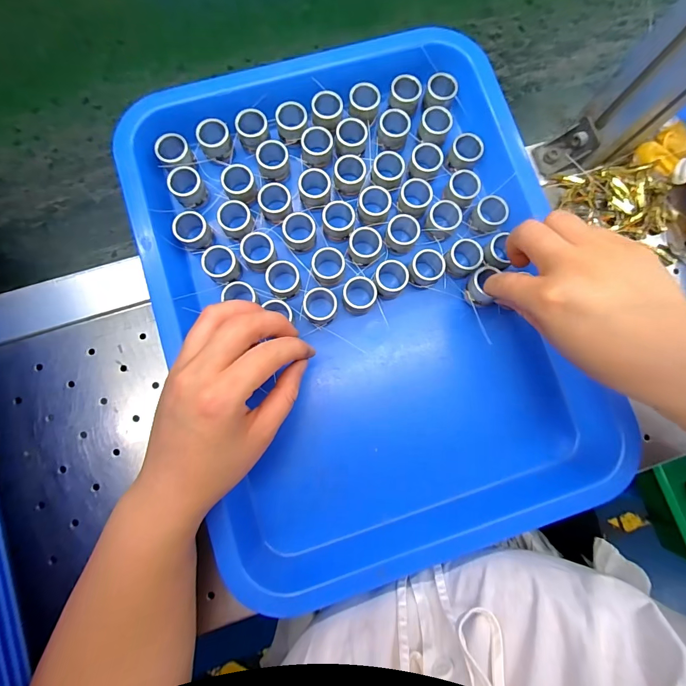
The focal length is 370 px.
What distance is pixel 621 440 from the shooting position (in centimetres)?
25.7

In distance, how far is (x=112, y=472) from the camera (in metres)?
0.28

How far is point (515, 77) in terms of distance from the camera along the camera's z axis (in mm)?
338

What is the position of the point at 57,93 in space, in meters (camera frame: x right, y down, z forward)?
(-0.242, -0.212, 0.313)

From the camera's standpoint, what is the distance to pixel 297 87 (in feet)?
0.96

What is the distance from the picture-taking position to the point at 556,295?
0.677 ft

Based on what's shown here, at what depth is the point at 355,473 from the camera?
0.28 meters

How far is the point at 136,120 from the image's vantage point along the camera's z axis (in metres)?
0.27

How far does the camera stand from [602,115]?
0.28 m

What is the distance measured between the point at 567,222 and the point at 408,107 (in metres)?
0.17

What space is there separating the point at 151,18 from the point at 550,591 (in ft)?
1.75

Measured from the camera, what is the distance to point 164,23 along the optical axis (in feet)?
1.08

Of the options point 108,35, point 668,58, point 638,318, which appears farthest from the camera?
point 108,35

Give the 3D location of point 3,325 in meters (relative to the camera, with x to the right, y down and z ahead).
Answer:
(-0.261, -0.013, 0.283)

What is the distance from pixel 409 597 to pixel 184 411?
0.19 metres

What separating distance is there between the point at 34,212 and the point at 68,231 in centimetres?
3.6

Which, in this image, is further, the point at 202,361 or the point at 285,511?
the point at 285,511

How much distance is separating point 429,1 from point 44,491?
20.81 inches

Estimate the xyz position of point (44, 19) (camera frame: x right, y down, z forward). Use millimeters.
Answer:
(-264, -286, 326)

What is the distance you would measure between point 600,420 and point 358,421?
175 mm

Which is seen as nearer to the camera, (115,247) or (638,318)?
(638,318)

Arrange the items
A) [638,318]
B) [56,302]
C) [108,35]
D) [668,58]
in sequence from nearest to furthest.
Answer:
[638,318] → [668,58] → [56,302] → [108,35]

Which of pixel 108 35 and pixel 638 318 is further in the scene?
pixel 108 35
